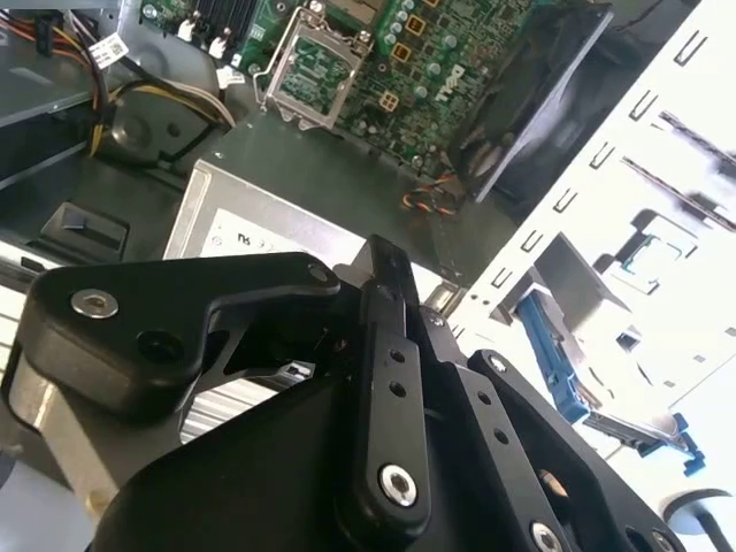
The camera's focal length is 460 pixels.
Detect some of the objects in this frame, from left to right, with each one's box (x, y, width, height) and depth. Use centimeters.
- green circuit board: [237, 0, 329, 177]; 30.9 cm
- black cooling fan: [448, 2, 165, 200]; 19.1 cm

